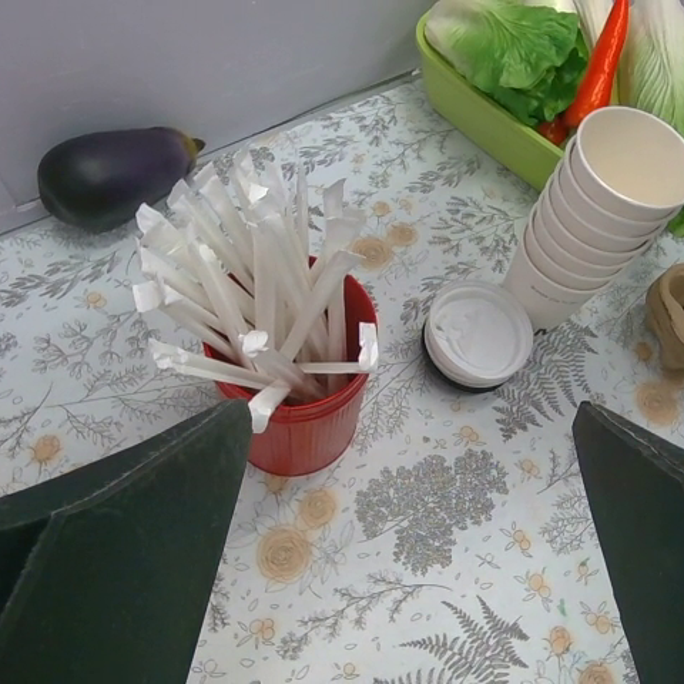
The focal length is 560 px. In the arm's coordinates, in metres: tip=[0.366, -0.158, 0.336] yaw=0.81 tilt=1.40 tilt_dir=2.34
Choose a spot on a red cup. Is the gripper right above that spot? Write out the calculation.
Red cup: at (307, 435)
Spot straight below the gripper: (335, 574)
Gap right in the image ~ -0.030 m
Gap up in the image ~ 0.069 m
Image right, in the arm's axes = (cos(yaw), sin(yaw)) = (cos(0.81), sin(0.81)) = (0.689, 0.724)
Image up, in the arm's axes = (-sin(yaw), cos(yaw)) = (-0.724, 0.689)
Move = gap right * image right + gap up * image up = -0.030 * (0.689, 0.724) + 0.069 * (-0.724, 0.689) = (-0.071, 0.026) m
Goal = tip + move = (0.366, -0.158) + (-0.071, 0.026) = (0.295, -0.132) m
Length of the move = sqrt((-0.071)**2 + 0.026**2) = 0.076 m
Lined up (within 0.02 m)? 0.076 >= 0.02, so no
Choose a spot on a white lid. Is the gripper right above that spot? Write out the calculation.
White lid: at (478, 327)
Spot straight below the gripper: (335, 574)
Gap right in the image ~ 0.105 m
Gap up in the image ~ 0.198 m
Image right, in the arm's axes = (cos(yaw), sin(yaw)) = (cos(0.81), sin(0.81)) = (0.689, 0.724)
Image up, in the arm's axes = (-sin(yaw), cos(yaw)) = (-0.724, 0.689)
Move = gap right * image right + gap up * image up = 0.105 * (0.689, 0.724) + 0.198 * (-0.724, 0.689) = (-0.071, 0.212) m
Goal = tip + move = (0.366, -0.158) + (-0.071, 0.212) = (0.295, 0.054) m
Length of the move = sqrt((-0.071)**2 + 0.212**2) = 0.224 m
Lined up (within 0.02 m)? 0.224 >= 0.02, so no
